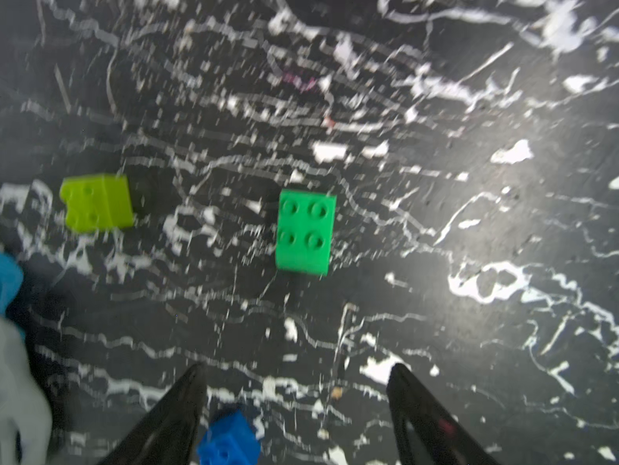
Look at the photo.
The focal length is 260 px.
**hey which is further back, the dark green brick at 304,230 or the blue brick at 229,442**
Between the dark green brick at 304,230 and the blue brick at 229,442, the object deeper in the scene is the blue brick.

**length the dark green brick at 304,230 please
[millimetres]**
Lengthwise, the dark green brick at 304,230 comes in at around 45 mm.

**If I drew a straight line from the blue brick at 229,442 to the lime-green brick at 96,203, how long would it be? [millimetres]**
The direct distance between the blue brick at 229,442 and the lime-green brick at 96,203 works out to 173 mm.

**What gripper opening do I need for the dark green brick at 304,230? [millimetres]**
The width across the dark green brick at 304,230 works out to 31 mm.

**How much distance separates the camera from the lime-green brick at 96,203? [millimetres]**
Looking through the camera, the lime-green brick at 96,203 is about 167 mm away.

